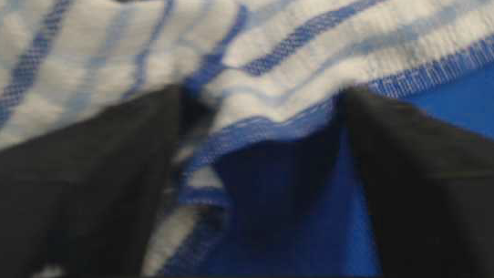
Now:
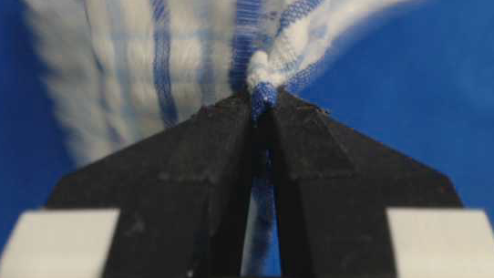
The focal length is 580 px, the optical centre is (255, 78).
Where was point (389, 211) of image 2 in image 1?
on the gripper
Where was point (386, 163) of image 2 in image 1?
on the gripper
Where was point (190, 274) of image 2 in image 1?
on the gripper
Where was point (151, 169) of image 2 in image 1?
on the gripper
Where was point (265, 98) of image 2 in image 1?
moved
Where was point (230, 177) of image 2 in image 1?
on the gripper
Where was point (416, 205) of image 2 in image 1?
on the gripper
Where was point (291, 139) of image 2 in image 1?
on the gripper
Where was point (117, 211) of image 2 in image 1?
on the gripper
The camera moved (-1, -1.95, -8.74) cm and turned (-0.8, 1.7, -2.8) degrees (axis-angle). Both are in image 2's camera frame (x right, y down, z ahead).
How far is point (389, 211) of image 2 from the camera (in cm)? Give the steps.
Match in image 1: it moves with the camera, so can't triangulate
Depth by eye ~ 8.7 cm
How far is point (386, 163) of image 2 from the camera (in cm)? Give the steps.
Match in image 1: it moves with the camera, so can't triangulate
Depth by eye ~ 9.9 cm
